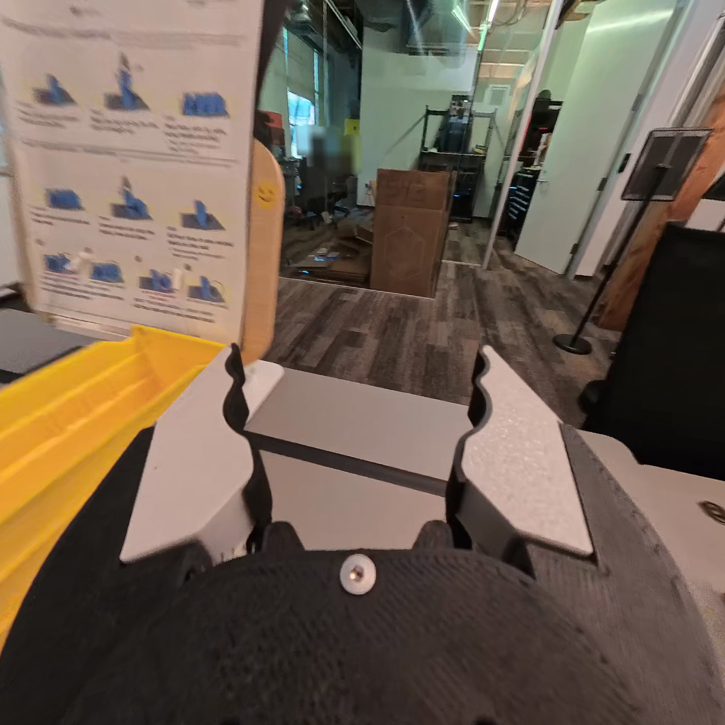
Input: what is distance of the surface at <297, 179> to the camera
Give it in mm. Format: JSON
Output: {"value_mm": 4920}
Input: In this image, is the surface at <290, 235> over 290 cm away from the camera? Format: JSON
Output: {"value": true}
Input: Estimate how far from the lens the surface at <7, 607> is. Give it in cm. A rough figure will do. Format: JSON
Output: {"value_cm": 15}
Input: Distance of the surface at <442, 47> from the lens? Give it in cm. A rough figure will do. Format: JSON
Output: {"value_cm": 465}
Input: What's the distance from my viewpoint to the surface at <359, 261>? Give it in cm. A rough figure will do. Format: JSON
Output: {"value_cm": 306}
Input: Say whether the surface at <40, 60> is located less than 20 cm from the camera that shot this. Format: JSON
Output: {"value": false}
